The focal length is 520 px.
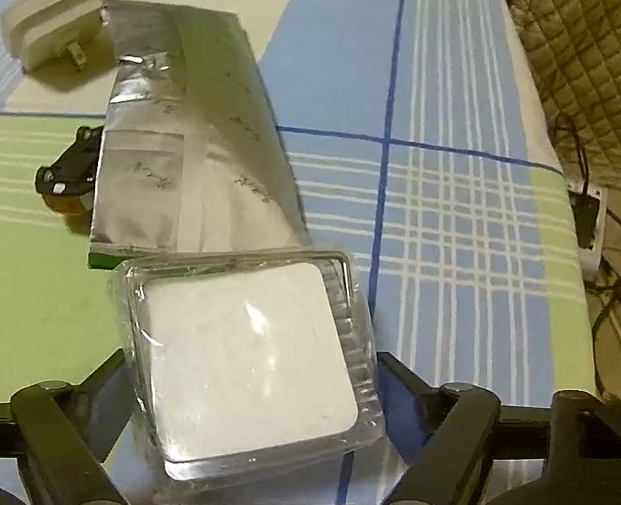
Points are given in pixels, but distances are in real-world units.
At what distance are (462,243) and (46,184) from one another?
0.176 m

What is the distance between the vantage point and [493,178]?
9.42 inches

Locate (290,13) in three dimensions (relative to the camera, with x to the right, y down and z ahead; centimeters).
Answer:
(-1.1, -15.5, 31.9)

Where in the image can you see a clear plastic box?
(248, 362)

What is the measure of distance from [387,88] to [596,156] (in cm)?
54.1

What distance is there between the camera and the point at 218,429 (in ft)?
0.391

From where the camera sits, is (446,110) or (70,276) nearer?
(70,276)

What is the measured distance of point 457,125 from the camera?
10.22 inches

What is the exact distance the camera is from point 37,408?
0.081m

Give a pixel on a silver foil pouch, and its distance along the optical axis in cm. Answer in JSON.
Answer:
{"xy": [185, 143], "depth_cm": 18.6}

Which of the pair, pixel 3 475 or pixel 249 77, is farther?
pixel 249 77

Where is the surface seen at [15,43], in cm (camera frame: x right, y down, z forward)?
(-16.4, -11.8, 24.7)

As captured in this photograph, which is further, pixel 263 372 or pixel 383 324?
pixel 383 324

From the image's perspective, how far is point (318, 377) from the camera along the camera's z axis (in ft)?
0.423

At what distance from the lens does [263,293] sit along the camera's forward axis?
137mm

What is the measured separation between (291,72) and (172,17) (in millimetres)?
75

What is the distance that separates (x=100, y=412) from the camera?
0.100 metres

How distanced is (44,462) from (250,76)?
0.733 ft

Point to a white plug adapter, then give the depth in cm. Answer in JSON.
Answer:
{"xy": [51, 20], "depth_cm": 24.4}

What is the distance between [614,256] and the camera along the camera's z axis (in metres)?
0.594
